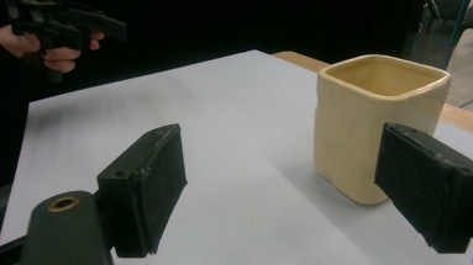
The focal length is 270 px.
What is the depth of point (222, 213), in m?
0.250
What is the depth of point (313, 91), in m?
0.464
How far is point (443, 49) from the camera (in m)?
1.758
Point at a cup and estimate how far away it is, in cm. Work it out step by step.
Pixel: (372, 75)
Edge pixels: (353, 200), (389, 57)
Apparent span = sqrt((389 - 353)**2 + (200 - 57)**2) = 147 px
Real span ~ 13.7 cm
Depth = focal length * real span / apparent span = 270 * 13.7 / 147 = 25.2 cm
